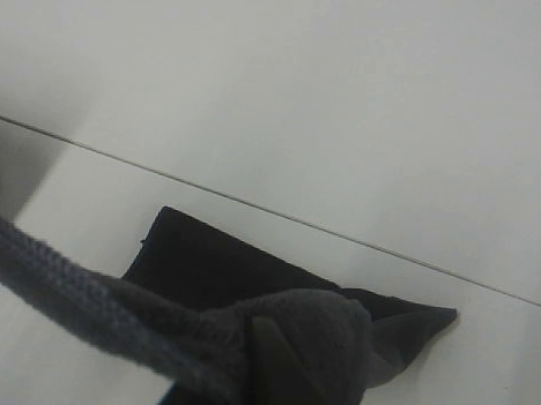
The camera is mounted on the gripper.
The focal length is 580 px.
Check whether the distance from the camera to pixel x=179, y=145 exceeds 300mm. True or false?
true
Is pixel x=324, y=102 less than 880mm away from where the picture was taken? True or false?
true
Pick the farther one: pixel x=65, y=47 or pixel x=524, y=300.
pixel x=65, y=47
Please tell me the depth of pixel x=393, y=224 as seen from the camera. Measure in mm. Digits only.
599
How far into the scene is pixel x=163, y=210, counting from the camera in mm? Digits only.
621
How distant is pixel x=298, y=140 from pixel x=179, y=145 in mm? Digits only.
137
